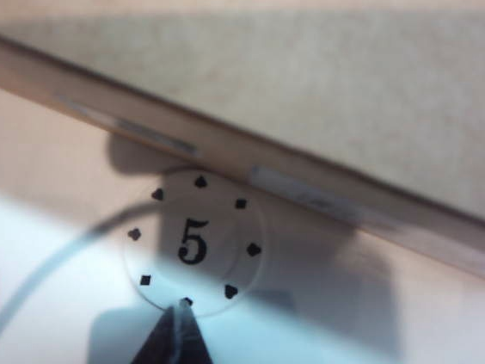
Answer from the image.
can u tell if the rectangular box @ column 297, row 80 is left or right of gripper
Right
What's the vertical misalignment between the gripper heading and the rectangular box @ column 297, row 80, seen in the wrist cam?
Up 0.067 m
how far should the hand go to the side and up or down to be in front of the white chip @ column 194, row 244
Right 0.003 m; up 0.006 m
What is the forward (approach-axis) distance from the jaw tips to the white chip @ column 194, row 244?
Roughly 0.015 m
